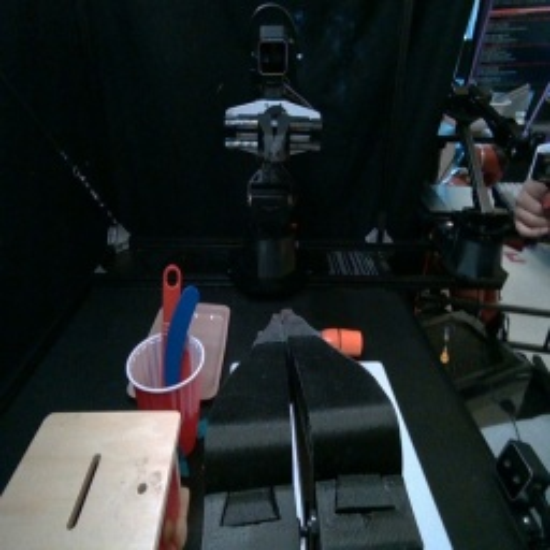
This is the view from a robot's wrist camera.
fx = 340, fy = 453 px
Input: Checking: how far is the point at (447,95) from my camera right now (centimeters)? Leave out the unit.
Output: 62.4
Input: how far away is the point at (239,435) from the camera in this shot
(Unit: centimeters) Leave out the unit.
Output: 7.2
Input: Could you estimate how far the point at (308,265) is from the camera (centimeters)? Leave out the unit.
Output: 70.1
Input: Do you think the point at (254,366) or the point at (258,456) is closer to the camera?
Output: point at (258,456)
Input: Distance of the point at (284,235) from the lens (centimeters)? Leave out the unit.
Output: 59.8
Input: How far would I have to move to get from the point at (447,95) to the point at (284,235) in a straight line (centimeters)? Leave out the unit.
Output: 36.7
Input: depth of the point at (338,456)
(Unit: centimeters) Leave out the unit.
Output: 7.0
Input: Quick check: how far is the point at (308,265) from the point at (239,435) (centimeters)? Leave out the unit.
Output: 63.5
